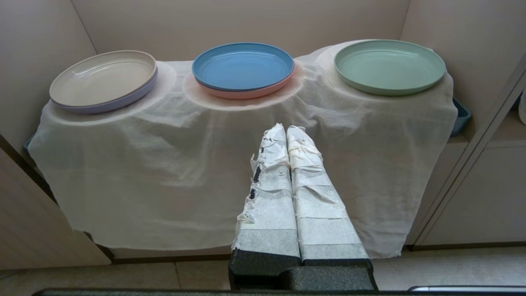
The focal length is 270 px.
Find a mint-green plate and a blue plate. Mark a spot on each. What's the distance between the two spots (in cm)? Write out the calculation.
Mint-green plate: at (386, 67), depth ~ 52.3 cm
Blue plate: at (238, 67), depth ~ 53.9 cm
Gap across the image ~ 29.2 cm
Depth gap = 53.9 - 52.3 = 1.6 cm
Distance = sqrt(gap across the image**2 + depth gap**2) = sqrt(29.2**2 + 1.6**2) = 29.2 cm
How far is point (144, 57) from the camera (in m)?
0.555
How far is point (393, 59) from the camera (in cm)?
54.3
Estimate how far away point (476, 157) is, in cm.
48.6
